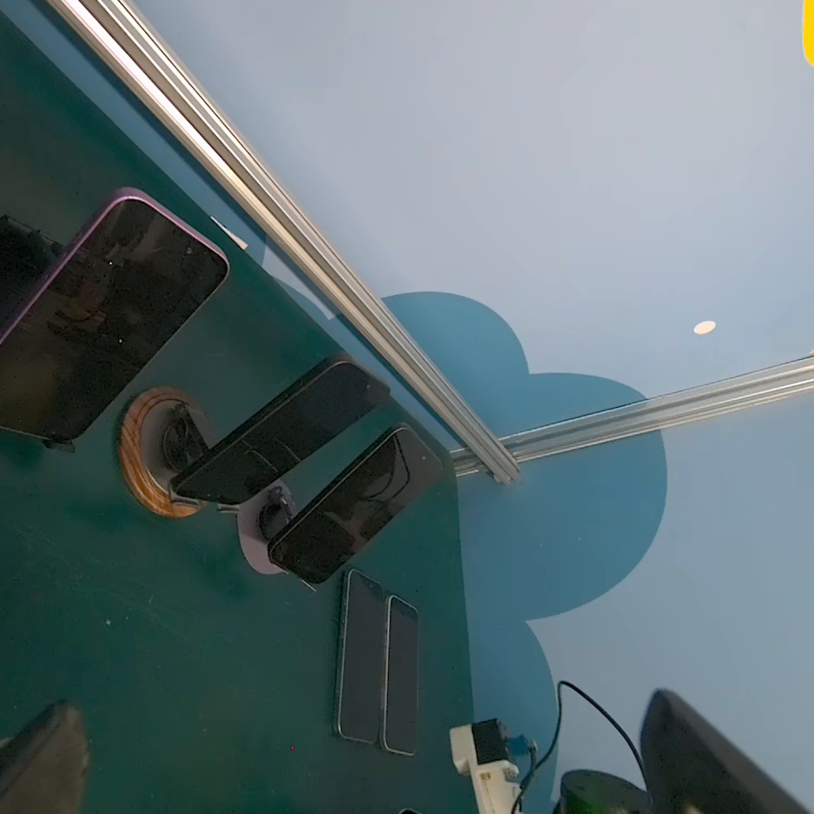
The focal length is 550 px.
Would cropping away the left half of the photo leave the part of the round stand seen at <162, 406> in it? no
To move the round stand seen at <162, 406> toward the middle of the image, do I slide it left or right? right
